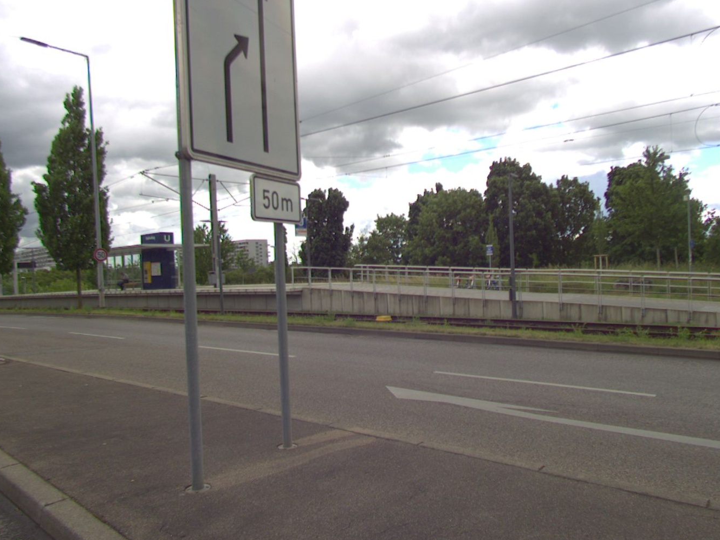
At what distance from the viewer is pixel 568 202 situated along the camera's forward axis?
45573mm

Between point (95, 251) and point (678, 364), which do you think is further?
point (95, 251)

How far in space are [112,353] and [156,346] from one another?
3.52ft

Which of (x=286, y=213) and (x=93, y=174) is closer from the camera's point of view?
(x=286, y=213)

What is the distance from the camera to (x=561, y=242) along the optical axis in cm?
4531

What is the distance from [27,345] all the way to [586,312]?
15233 millimetres

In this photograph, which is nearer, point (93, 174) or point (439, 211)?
point (93, 174)

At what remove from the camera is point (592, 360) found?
8.77 m

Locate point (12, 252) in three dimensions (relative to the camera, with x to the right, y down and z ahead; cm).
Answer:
(-2102, -104, 3339)

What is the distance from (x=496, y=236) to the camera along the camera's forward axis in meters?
43.9

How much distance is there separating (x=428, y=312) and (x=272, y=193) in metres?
16.4

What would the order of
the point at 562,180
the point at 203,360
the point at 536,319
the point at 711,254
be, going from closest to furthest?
the point at 203,360
the point at 536,319
the point at 711,254
the point at 562,180

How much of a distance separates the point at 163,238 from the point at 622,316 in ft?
91.7

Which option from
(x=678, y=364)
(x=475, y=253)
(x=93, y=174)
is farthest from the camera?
(x=475, y=253)

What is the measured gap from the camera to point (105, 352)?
1164 cm

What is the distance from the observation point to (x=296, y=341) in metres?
12.4

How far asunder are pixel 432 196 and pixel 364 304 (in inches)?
1132

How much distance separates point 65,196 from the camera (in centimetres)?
2718

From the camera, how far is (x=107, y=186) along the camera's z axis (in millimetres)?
27806

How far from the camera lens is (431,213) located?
148ft

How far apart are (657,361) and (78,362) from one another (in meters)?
10.1

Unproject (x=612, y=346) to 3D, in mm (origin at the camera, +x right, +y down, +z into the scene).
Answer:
(4552, 1346, 9593)

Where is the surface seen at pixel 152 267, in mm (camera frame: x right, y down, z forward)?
(-13351, -166, 35353)
